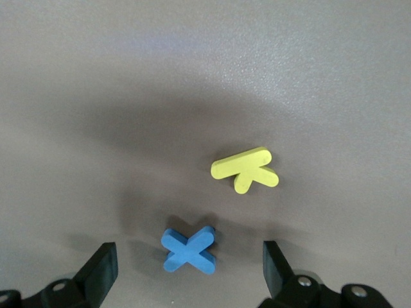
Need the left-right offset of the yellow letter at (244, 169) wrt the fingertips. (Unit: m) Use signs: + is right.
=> 0.031
